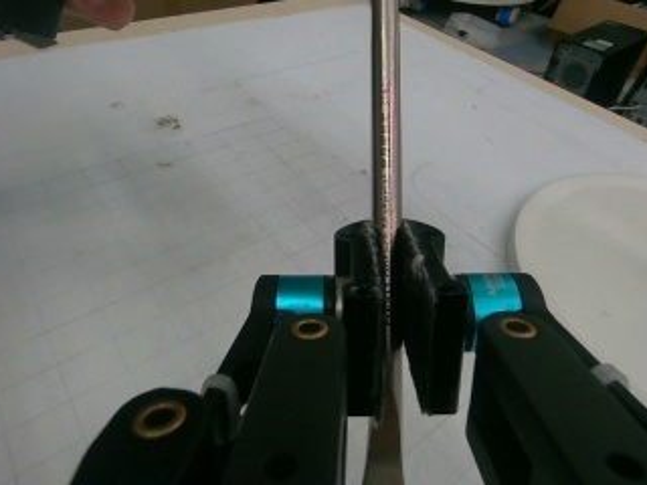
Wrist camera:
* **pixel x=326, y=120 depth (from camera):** 35.9 centimetres.
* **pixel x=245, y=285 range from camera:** 23.2 centimetres.
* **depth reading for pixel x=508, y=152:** 34.1 centimetres.
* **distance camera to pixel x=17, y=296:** 22.0 centimetres.
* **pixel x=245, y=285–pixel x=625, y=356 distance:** 18.8 centimetres.
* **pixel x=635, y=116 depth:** 145.1 centimetres.
